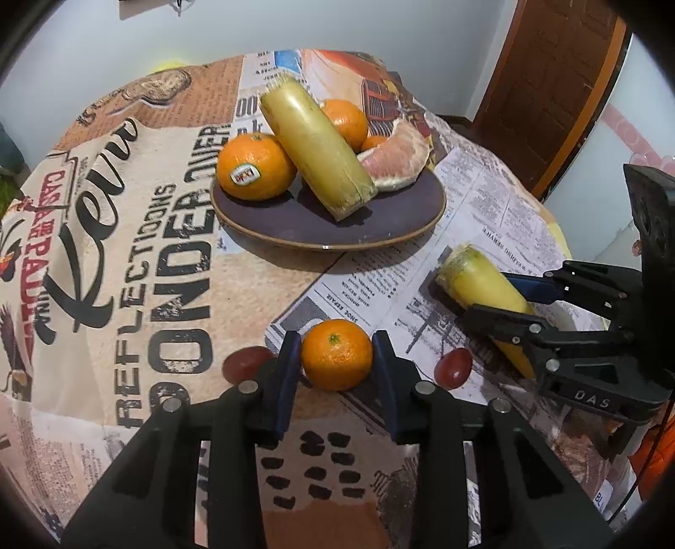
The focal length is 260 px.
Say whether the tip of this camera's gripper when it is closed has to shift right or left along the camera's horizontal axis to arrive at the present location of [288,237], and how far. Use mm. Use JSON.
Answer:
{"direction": "left", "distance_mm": 29}

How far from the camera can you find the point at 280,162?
169 mm

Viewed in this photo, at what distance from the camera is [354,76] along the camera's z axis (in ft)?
1.106

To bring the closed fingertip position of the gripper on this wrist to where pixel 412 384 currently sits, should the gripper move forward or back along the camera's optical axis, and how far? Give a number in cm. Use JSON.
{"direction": "back", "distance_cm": 4.9}

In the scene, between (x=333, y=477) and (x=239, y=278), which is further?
(x=239, y=278)

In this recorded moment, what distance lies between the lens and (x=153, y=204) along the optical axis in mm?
184

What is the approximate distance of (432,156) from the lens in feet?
0.895

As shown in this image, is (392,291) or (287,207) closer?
(392,291)

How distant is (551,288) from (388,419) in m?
0.145

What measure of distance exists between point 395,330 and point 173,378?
13.3 cm

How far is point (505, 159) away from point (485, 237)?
6.585ft

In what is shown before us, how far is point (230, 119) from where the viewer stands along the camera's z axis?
0.919 feet

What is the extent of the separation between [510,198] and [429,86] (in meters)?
1.691

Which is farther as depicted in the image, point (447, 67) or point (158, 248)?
point (447, 67)

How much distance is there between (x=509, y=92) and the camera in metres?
1.254

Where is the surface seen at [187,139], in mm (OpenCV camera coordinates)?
(-183, -160, 245)

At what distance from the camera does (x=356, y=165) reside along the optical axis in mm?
161

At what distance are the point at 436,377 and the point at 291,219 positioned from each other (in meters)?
0.144

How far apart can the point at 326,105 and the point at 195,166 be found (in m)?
0.146

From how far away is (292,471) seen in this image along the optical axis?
99 mm

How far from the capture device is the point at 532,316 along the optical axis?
114 millimetres

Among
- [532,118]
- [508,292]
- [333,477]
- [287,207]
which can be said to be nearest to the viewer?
[333,477]

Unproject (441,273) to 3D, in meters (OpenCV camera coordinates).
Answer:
(0.067, 0.001, 0.159)

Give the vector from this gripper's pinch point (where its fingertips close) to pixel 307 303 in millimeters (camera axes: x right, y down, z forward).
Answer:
(-18, -16, 24)

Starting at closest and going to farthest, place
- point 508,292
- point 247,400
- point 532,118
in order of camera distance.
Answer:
point 247,400 < point 508,292 < point 532,118

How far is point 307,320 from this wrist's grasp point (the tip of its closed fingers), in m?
0.026

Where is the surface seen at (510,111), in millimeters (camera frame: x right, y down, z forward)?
(1293, -1203, 1338)
